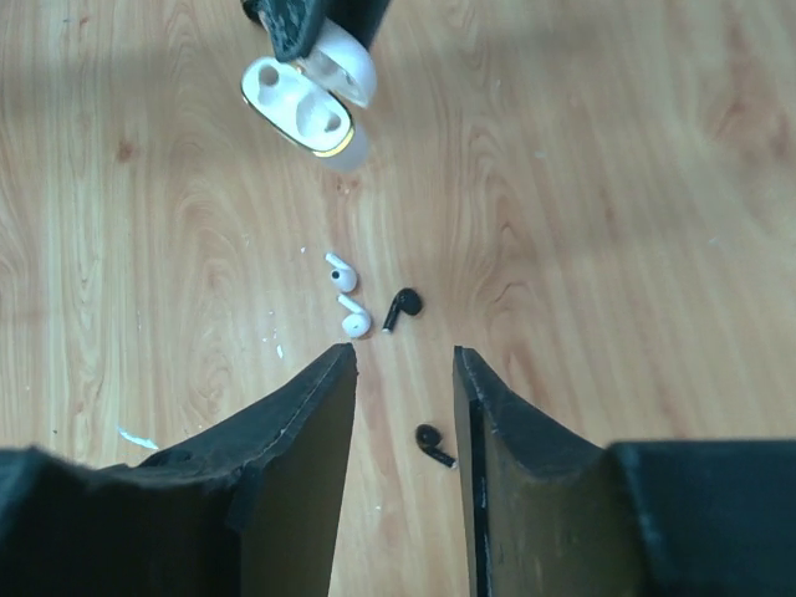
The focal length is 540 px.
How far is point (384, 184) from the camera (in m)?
0.37
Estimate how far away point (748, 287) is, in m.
0.33
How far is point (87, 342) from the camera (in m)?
0.36
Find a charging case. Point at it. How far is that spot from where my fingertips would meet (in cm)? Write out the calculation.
Where the fingertips would meet: pixel (403, 360), depth ~ 14.9 cm
Charging case: pixel (292, 92), depth ~ 19.2 cm
Ahead = object depth - fingertip depth = 19.2 - 14.9 = 4.3 cm
Right of the fingertips ~ -4.2 cm
Down from the fingertips ~ -9.1 cm
Straight-line distance = sqrt(ahead**2 + right**2 + down**2) = sqrt(4.3**2 + (-4.2)**2 + (-9.1)**2) = 10.9 cm
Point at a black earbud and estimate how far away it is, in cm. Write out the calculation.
Location: (428, 435)
Opposite edges: (421, 424), (441, 463)
Apparent size = sqrt((441 - 421)**2 + (463 - 424)**2) = 44 px
True size ~ 2.6 cm
Depth = focal length * true size / apparent size = 540 * 2.6 / 44 = 31.9 cm
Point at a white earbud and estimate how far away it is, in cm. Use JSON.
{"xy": [343, 276], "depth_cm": 34.7}
